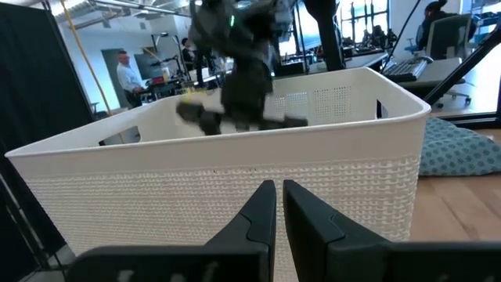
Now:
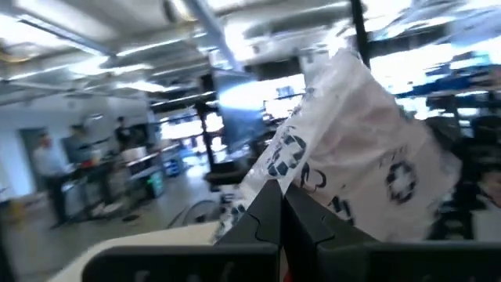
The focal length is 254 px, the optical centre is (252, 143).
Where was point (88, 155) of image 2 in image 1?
[158, 72]
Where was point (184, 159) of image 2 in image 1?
hidden
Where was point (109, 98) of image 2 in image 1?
[175, 17]
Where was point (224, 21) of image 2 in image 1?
out of view
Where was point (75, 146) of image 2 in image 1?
[147, 63]
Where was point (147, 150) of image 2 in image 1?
[211, 72]
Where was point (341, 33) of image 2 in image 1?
out of view
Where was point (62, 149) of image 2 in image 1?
[137, 66]
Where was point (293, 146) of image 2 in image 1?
moved
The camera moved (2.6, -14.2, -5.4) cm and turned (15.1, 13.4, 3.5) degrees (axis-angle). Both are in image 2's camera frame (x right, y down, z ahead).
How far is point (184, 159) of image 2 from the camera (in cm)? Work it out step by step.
In image 1: hidden, so can't triangulate
Depth by eye ≈ 468.2 cm
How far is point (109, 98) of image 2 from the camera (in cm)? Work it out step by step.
In image 1: (175, 17)
Lens distortion: small
Without the rotation = (175, 17) rotated by (-15.1, -13.4, -3.5) degrees = (108, 91)
Parallax in y = 91 - 98 = -7 px, too small to triangulate
Depth by eye ≈ 484.1 cm
